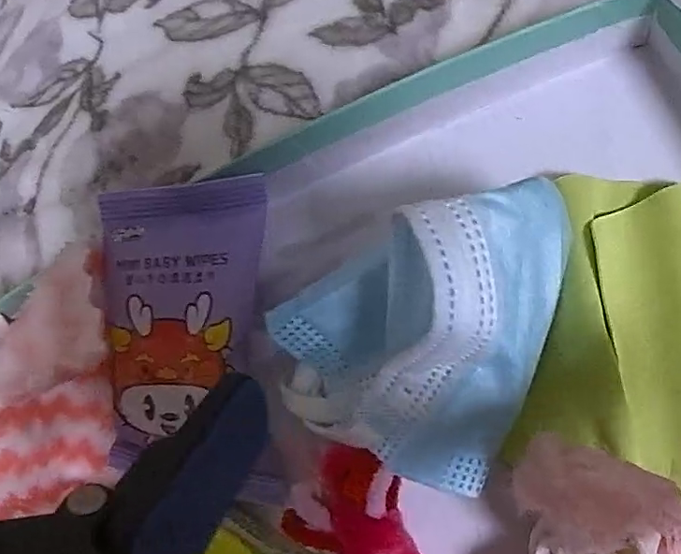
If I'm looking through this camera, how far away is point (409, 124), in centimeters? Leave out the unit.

17.9

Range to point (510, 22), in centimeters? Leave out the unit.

18.3

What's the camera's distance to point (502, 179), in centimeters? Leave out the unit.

17.2

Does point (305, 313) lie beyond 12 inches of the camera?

no

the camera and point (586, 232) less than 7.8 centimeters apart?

no

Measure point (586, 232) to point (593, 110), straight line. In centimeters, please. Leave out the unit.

4.7

